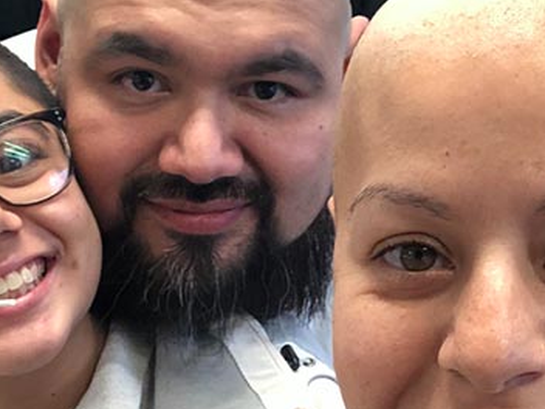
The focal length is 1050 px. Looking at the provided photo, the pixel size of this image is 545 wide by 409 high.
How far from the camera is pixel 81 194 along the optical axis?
1.27 meters

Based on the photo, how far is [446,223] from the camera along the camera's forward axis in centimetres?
73

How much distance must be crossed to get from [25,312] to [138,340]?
242 mm

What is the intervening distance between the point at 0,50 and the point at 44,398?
444mm

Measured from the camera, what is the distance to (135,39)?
1.28 metres

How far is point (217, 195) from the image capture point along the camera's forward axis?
1.31 m

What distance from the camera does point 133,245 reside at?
4.45ft

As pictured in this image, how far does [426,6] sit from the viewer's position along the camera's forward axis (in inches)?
30.4

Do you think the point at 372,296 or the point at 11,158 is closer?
the point at 372,296

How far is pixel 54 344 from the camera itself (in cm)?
119

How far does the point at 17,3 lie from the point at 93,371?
5055 mm

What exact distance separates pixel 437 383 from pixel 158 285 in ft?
2.10

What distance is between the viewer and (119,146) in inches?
51.1

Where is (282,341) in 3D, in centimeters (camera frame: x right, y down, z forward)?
(1, 19, 144)

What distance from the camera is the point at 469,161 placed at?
0.71 m

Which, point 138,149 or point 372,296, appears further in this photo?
point 138,149

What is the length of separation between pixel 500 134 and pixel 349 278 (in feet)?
0.56

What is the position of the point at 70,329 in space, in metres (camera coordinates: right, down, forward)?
(-0.24, 0.15, 1.22)

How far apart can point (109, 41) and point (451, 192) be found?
2.28 ft

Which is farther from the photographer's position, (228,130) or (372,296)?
(228,130)

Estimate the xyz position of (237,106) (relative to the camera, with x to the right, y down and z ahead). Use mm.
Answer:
(-44, -123, 1303)
